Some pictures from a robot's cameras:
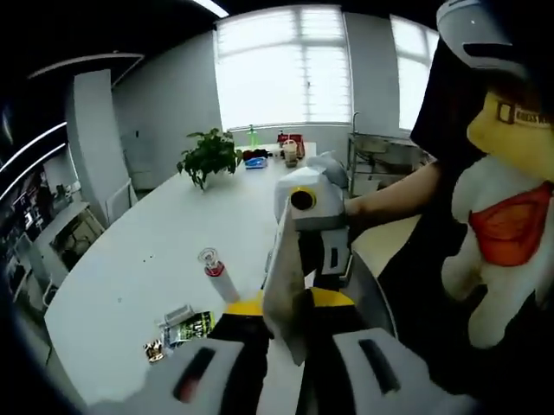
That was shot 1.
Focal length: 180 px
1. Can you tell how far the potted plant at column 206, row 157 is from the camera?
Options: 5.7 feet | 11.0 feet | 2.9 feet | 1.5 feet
2.9 feet
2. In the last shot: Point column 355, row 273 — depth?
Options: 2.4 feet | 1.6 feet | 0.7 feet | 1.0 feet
1.0 feet
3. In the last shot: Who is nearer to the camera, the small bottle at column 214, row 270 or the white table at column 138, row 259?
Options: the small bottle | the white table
the small bottle
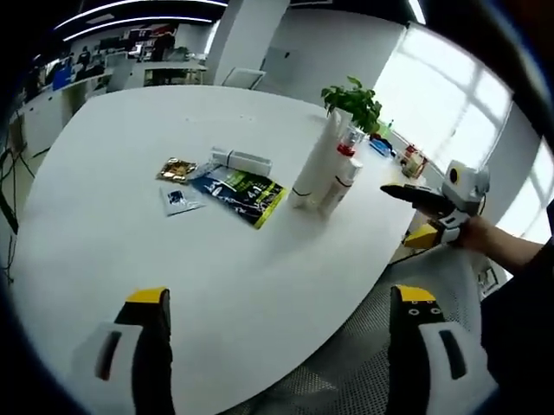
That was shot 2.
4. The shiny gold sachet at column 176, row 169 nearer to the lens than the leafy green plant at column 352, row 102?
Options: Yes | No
Yes
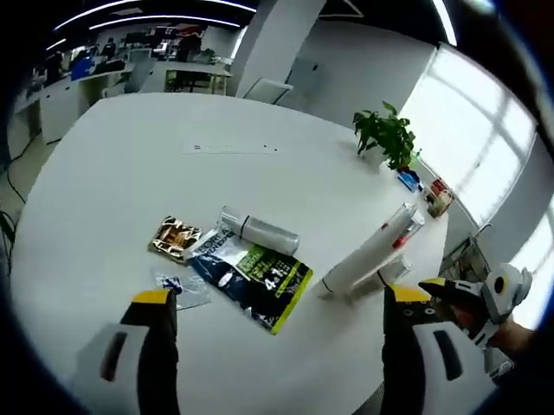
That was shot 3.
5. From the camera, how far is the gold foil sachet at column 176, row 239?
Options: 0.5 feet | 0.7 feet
0.7 feet
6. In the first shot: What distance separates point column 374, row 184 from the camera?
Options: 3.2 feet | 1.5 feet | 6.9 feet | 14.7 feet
6.9 feet
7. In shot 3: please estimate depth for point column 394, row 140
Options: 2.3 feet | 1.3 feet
2.3 feet
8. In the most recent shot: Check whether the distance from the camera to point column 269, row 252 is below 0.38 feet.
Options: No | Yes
No
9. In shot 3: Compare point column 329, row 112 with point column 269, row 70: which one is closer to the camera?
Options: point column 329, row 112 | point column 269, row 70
point column 269, row 70
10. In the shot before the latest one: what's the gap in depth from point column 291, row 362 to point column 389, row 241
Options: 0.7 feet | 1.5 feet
0.7 feet
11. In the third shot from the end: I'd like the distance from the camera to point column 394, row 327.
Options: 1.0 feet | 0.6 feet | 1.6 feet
0.6 feet
